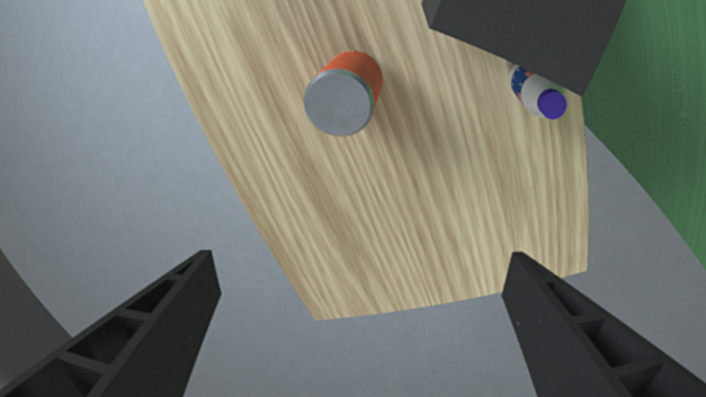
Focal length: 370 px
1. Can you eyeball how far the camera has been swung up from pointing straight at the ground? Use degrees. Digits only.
34
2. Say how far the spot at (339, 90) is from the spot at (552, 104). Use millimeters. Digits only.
218
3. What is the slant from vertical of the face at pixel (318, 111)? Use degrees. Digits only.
90
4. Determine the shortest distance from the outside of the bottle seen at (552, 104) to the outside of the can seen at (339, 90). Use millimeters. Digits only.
161
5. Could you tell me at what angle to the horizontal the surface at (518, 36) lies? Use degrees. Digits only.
0
